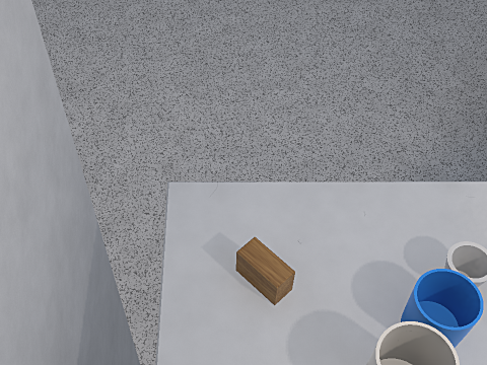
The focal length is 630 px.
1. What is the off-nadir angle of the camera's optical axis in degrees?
37
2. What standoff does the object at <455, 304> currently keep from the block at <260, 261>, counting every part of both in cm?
11.0
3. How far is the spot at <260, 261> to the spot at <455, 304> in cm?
19.6
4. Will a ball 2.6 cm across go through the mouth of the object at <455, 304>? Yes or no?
yes
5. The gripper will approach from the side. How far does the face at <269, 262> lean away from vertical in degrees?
90
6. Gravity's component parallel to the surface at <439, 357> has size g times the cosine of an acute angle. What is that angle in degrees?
0
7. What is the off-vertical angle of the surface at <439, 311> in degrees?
89
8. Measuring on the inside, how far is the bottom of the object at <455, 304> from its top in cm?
6.0
